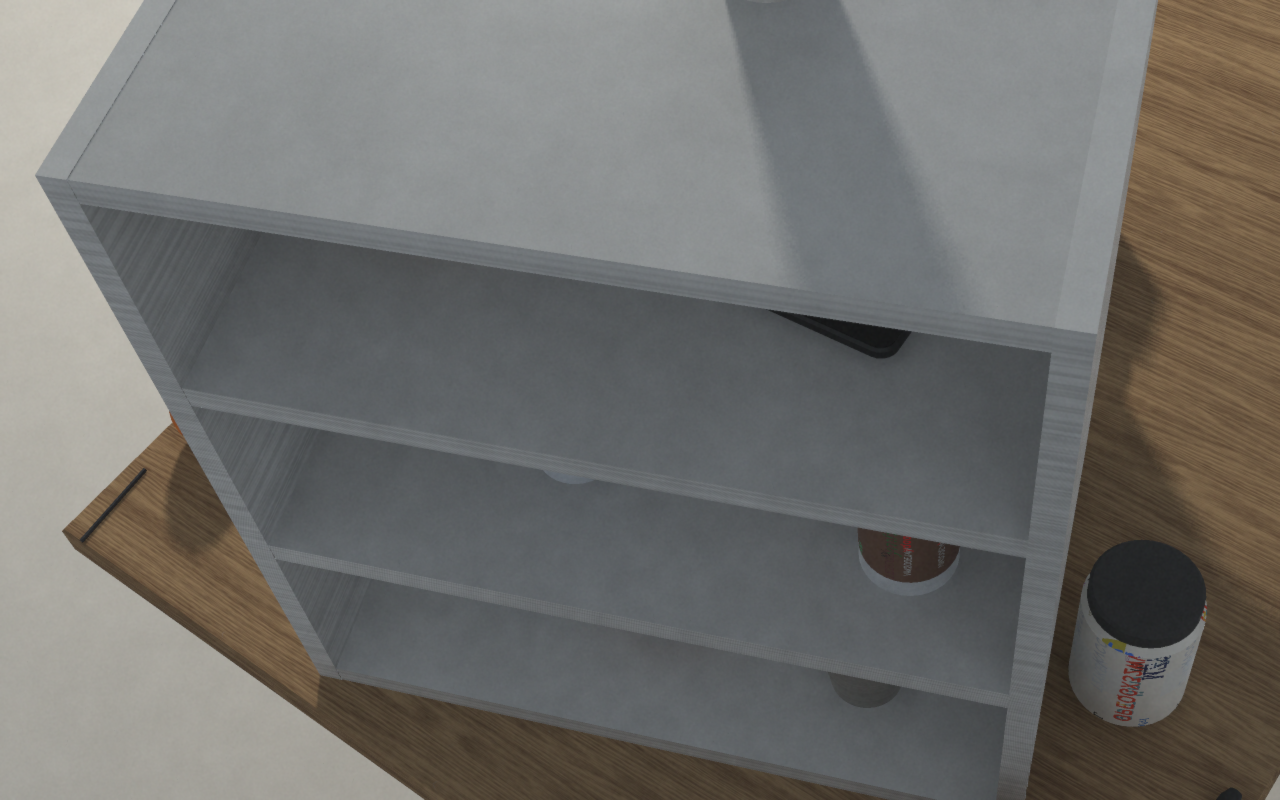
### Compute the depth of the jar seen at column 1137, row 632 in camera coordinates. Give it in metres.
1.030 meters, roughly.

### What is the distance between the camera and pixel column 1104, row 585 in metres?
Estimated at 1.049 meters.

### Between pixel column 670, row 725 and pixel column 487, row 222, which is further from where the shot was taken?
Pixel column 670, row 725 lies farther out.

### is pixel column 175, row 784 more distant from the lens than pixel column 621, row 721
Yes

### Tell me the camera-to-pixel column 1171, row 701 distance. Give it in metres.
Close to 1.101 meters.

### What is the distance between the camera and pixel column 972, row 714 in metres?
That's 1.122 meters.

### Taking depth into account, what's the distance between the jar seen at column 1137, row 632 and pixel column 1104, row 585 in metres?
About 0.035 meters apart.

